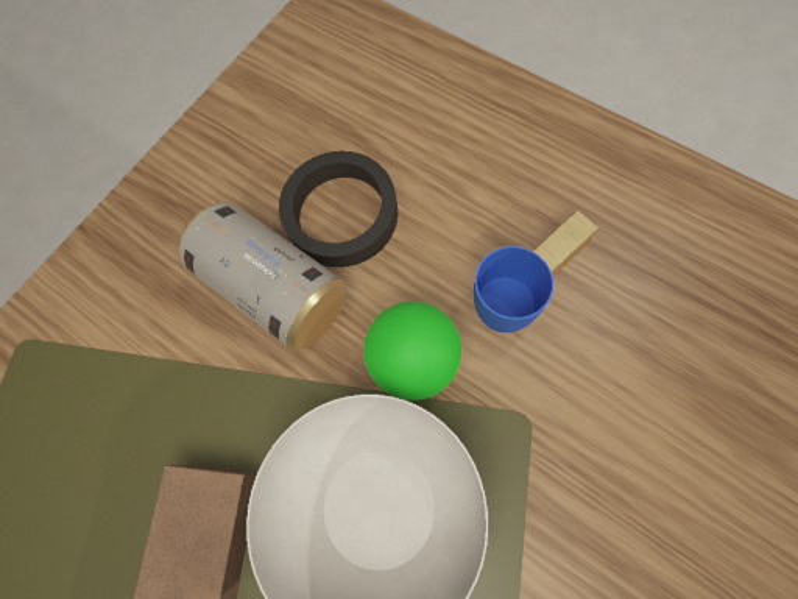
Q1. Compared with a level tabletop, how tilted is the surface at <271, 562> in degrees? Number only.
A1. 77

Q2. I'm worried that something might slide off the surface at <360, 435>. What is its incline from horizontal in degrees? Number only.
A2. 51

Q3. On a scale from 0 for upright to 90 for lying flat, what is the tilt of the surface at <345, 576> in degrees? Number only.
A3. 42

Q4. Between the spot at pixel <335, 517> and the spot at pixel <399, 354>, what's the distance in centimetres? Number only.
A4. 13.2

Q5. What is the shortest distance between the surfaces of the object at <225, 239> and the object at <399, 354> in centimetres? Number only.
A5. 3.6

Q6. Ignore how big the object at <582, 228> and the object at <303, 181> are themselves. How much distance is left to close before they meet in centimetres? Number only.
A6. 11.5

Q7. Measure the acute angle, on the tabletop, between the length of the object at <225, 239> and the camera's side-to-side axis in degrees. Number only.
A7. 37

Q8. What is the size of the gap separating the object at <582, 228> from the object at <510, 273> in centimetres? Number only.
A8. 0.7

